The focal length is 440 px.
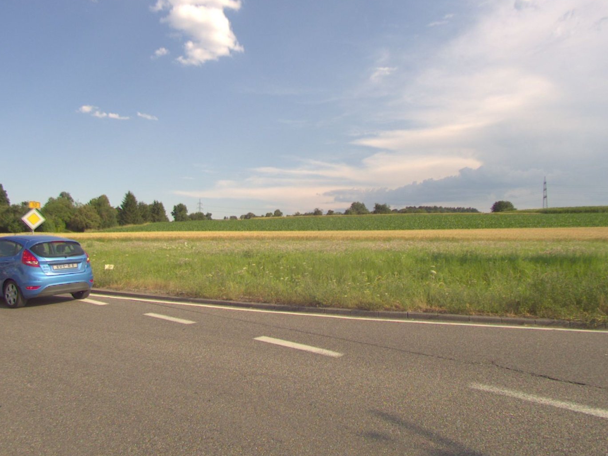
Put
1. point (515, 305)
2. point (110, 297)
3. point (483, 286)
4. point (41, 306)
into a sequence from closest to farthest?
point (41, 306) → point (515, 305) → point (110, 297) → point (483, 286)

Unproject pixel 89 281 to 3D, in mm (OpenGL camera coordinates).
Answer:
(-4199, -1007, -8366)

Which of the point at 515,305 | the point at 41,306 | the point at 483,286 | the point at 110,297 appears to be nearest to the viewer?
the point at 41,306

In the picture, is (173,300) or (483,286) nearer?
(173,300)

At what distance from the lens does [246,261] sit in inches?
572

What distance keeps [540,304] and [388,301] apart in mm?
2582

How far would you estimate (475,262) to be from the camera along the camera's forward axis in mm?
12422

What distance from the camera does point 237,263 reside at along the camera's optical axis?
14.1 metres

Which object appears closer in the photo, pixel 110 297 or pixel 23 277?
pixel 23 277

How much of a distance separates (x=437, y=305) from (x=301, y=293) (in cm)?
263

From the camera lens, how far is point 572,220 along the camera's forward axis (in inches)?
3284

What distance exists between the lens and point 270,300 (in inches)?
349

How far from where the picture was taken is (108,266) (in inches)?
348

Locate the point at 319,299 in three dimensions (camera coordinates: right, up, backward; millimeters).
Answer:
(288, -1327, -8461)

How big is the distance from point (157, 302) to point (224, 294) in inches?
59.0

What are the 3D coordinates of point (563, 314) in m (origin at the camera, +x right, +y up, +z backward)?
(4.34, -1.41, -7.81)

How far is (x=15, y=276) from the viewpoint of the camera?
328 inches

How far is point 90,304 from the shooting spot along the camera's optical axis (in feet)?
29.6

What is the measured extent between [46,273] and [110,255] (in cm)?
143

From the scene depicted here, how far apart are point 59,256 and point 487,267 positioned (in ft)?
33.2

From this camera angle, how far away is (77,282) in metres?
8.11

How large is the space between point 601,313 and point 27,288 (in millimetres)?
10243
